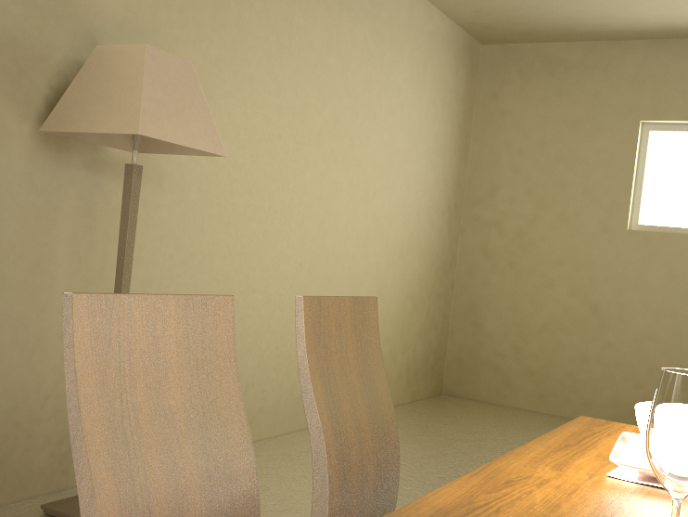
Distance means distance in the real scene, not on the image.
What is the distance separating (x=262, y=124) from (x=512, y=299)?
10.4 ft

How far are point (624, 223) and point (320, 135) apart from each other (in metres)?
2.77

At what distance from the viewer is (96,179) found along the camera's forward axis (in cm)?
343

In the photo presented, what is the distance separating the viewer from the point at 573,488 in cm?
123

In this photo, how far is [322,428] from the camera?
1567 mm

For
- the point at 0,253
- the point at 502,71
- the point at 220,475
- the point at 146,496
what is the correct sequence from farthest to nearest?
the point at 502,71, the point at 0,253, the point at 220,475, the point at 146,496

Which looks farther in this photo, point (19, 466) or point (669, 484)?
point (19, 466)

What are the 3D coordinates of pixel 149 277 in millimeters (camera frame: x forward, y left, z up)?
(3753, 885, -89)

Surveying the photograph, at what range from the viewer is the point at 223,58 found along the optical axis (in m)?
4.07

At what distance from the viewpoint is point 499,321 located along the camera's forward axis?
681 cm

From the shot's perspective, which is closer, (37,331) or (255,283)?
(37,331)

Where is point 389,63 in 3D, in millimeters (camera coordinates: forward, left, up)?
(5598, -310, 1313)

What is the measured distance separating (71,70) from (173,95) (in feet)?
1.66

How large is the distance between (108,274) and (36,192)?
1.66ft

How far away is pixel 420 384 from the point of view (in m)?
6.60

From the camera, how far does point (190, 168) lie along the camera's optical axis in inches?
155

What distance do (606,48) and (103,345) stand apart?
6146mm

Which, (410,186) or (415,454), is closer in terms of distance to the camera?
(415,454)

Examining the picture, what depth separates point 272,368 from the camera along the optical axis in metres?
4.70

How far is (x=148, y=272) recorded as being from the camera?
3746 mm

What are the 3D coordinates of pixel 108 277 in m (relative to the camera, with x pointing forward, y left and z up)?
(3.53, 1.01, -0.08)

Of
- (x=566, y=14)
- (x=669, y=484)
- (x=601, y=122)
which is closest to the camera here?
(x=669, y=484)

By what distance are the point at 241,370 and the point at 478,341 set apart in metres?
2.98
